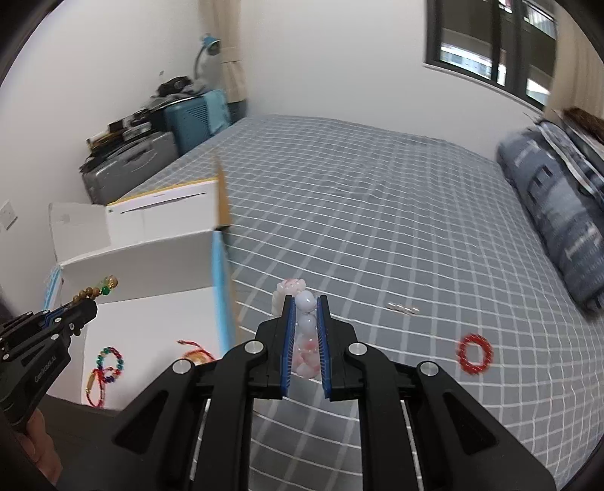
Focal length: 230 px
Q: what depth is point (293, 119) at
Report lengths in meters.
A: approximately 1.095 m
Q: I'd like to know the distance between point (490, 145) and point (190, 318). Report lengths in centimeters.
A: approximately 137.4 cm
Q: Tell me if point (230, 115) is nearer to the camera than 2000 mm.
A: yep
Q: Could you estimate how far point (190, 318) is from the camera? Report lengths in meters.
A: approximately 0.331 m
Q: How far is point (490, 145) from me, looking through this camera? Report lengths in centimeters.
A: approximately 82.7 cm
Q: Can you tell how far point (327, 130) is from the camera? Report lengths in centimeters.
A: approximately 100.1 cm
